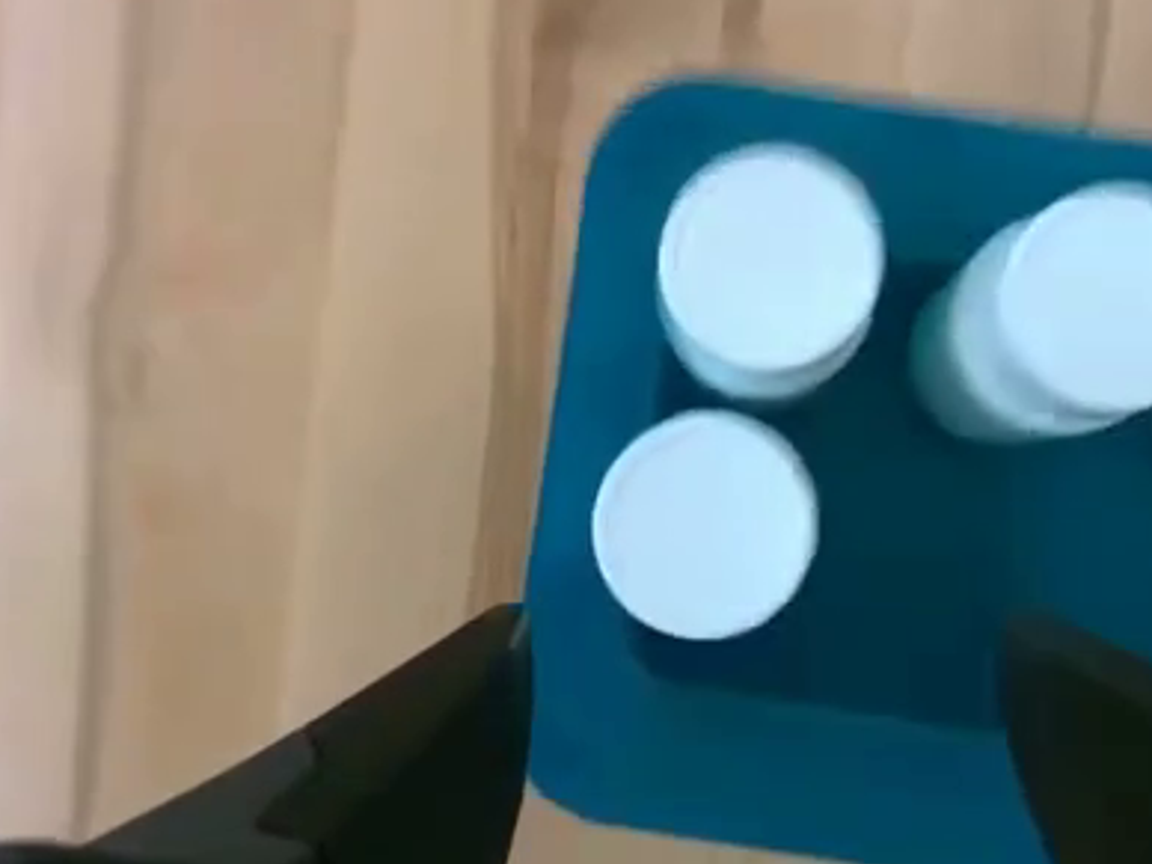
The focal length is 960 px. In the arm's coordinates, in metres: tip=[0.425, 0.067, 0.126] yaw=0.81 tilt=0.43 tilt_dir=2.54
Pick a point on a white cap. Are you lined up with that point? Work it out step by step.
White cap: pixel (705, 500)
Where the gripper would land: (768, 624)
Gap right in the image ≈ -0.009 m
Gap up in the image ≈ 0.019 m
Image right, in the arm's axes = (cos(yaw), sin(yaw)) = (cos(0.81), sin(0.81)) = (0.689, 0.724)
Image up, in the arm's axes = (-sin(yaw), cos(yaw)) = (-0.724, 0.689)
Move = gap right * image right + gap up * image up = -0.009 * (0.689, 0.724) + 0.019 * (-0.724, 0.689) = (-0.020, 0.007) m
New position = tip + move = (0.425, 0.067) + (-0.020, 0.007) = (0.405, 0.074) m
Length of the move = sqrt((-0.020)^2 + 0.007^2) = 0.021 m
Lined up (within 0.02 m)? 0.021 >= 0.02, so no
